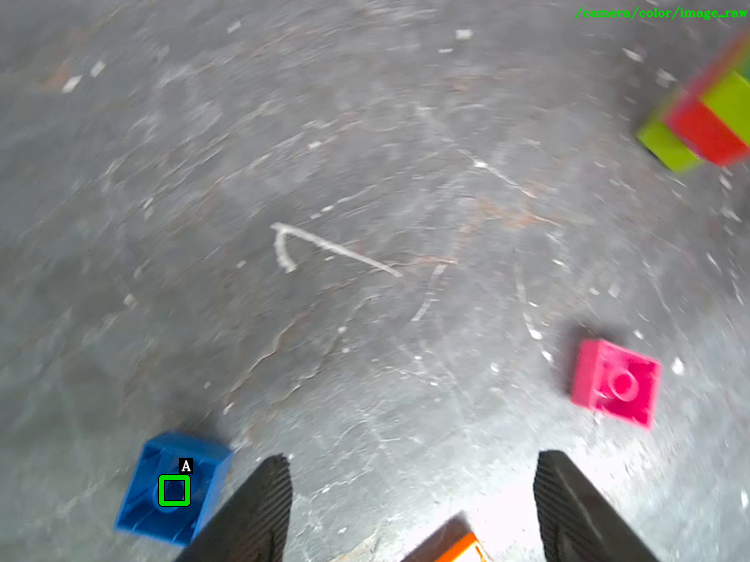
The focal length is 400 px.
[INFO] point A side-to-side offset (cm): 10 left
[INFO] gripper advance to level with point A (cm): 5
